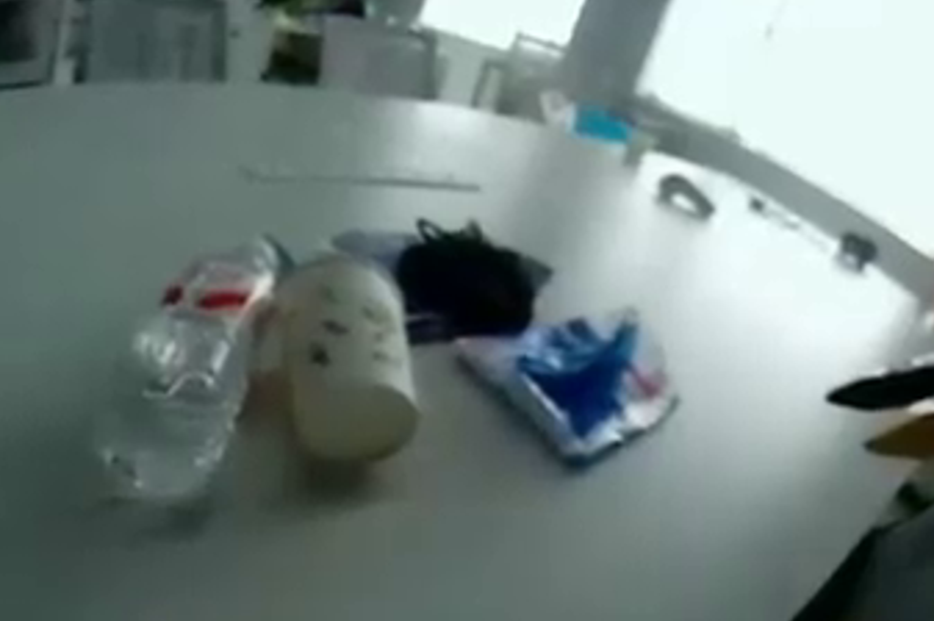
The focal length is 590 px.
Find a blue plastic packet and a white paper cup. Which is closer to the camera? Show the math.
Blue plastic packet: pixel (588, 381), depth: about 35.5 cm
White paper cup: pixel (356, 411), depth: about 24.1 cm
Compare the depths: 24.1 < 35.5
Closer: white paper cup
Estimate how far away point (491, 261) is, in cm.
45.9
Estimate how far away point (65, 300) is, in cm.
29.2
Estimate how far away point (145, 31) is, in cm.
121.8
